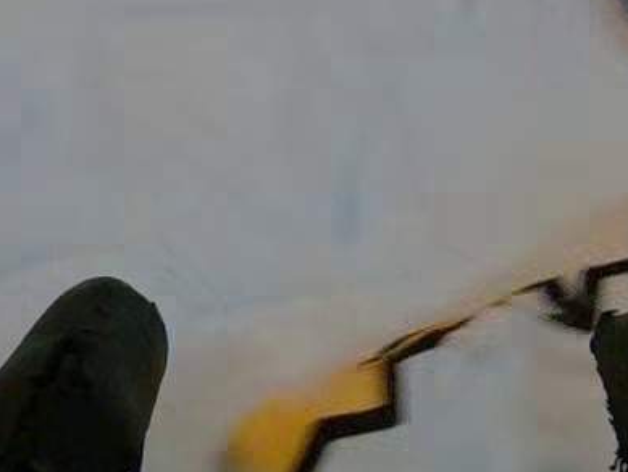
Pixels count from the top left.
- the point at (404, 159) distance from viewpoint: 8.9 in
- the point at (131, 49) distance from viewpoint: 9.4 in
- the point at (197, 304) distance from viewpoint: 7.6 in
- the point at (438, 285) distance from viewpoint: 7.9 in
